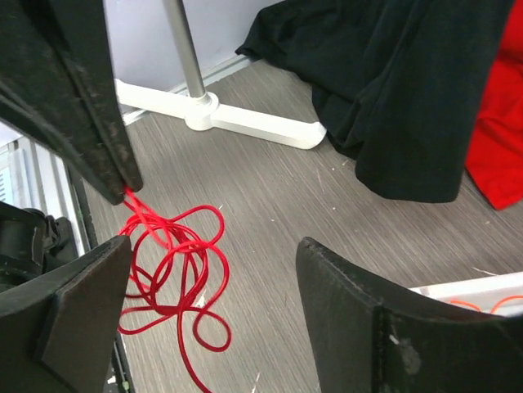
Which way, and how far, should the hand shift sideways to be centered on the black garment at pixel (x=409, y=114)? Maybe 13.4 centimetres to the right.
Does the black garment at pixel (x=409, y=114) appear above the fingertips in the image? Yes.
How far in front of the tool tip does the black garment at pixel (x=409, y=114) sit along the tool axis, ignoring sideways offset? Still 11.7 centimetres.
